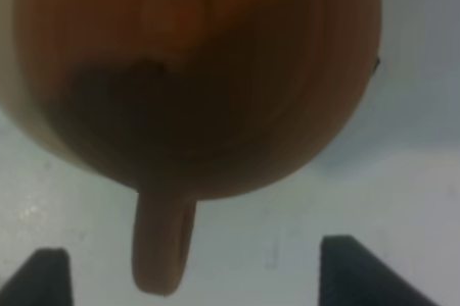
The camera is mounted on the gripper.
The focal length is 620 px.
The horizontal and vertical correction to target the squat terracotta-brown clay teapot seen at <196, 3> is 0.00 meters right and 0.05 meters up.
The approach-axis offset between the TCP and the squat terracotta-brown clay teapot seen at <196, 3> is 0.02 meters.
